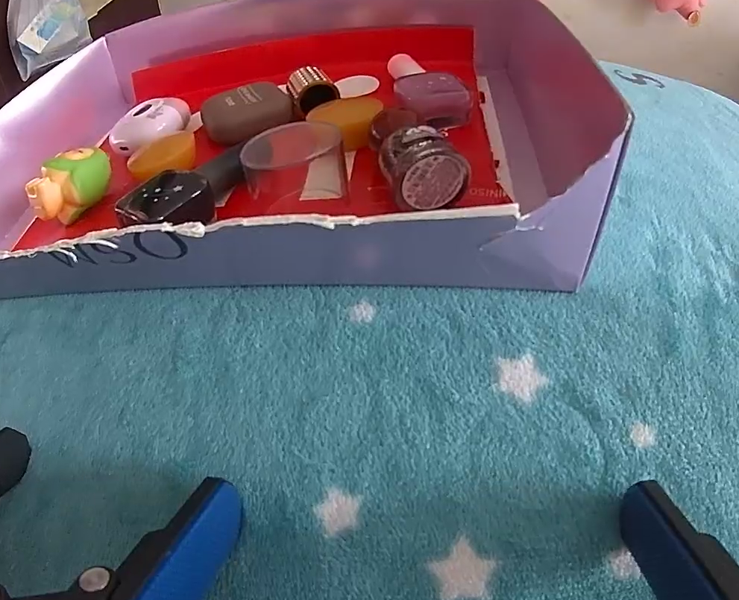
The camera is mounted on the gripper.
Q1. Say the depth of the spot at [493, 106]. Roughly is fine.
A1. 24 centimetres

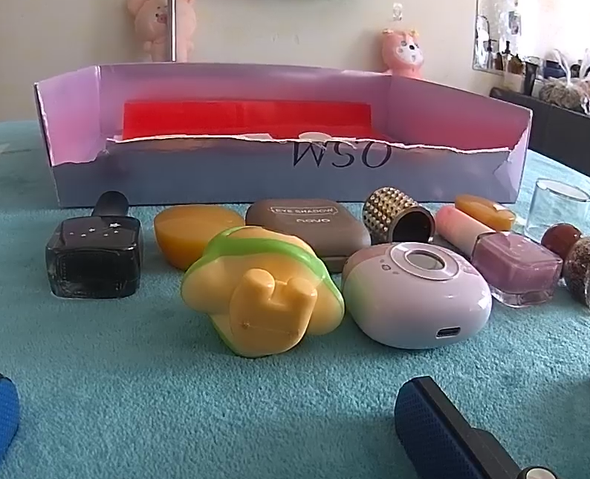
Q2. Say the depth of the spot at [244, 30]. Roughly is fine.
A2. 128 centimetres

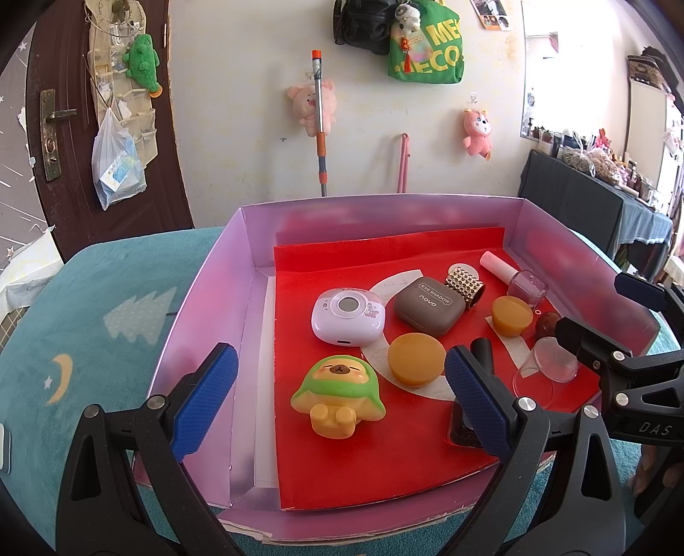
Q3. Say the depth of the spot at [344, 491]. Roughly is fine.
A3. 10 centimetres

